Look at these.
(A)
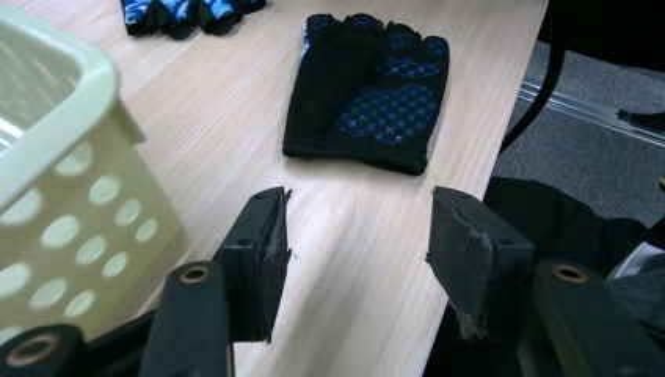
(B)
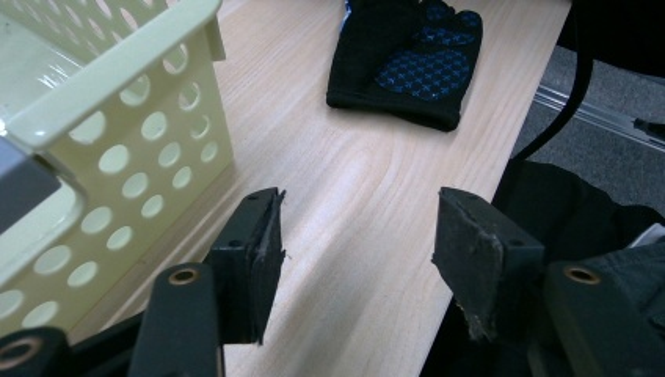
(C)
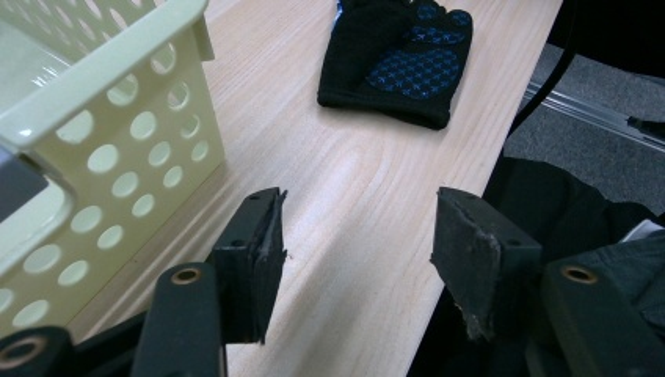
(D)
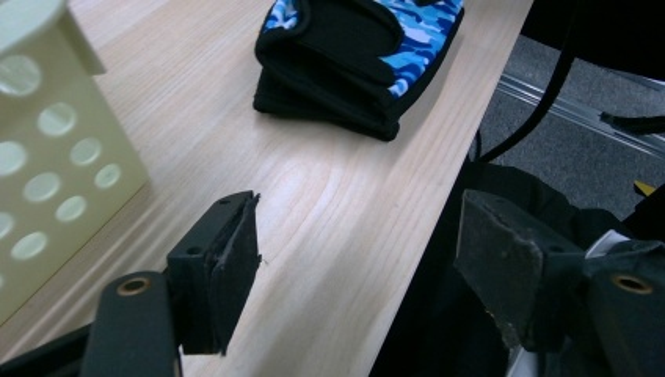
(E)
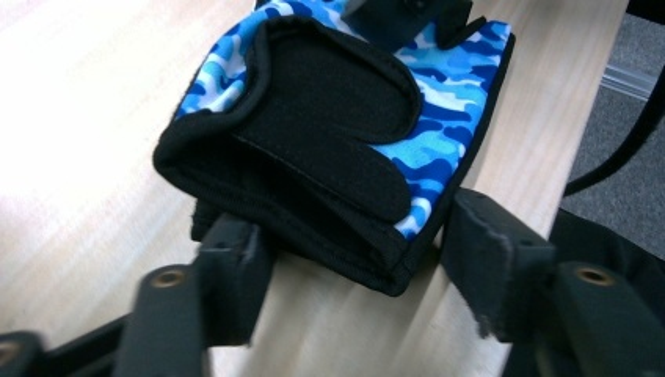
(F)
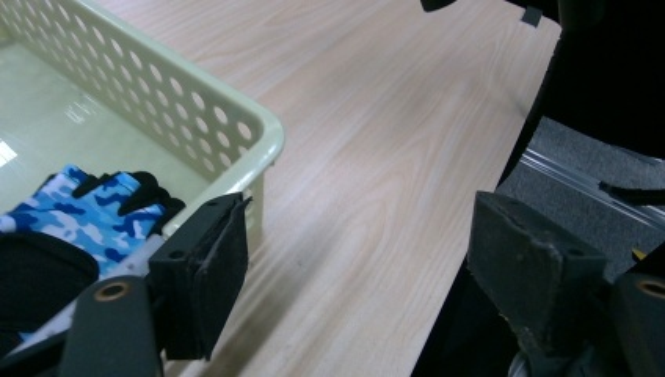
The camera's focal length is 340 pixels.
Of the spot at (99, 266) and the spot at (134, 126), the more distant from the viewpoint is the spot at (134, 126).
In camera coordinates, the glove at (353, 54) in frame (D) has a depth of 150 millimeters.
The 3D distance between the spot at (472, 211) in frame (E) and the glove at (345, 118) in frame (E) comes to 50 millimeters.
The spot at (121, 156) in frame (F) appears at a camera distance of 221 millimeters.
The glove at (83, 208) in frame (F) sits 175 millimeters from the camera.
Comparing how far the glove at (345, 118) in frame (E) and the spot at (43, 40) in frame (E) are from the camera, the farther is the spot at (43, 40) in frame (E).
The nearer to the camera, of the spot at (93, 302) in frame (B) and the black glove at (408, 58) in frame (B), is the spot at (93, 302) in frame (B).
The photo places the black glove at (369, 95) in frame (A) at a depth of 183 millimeters.
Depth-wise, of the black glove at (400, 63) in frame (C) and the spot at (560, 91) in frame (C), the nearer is the black glove at (400, 63) in frame (C).
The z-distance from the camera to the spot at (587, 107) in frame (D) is 1115 millimeters.
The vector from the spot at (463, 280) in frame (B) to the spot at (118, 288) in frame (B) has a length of 124 millimeters.
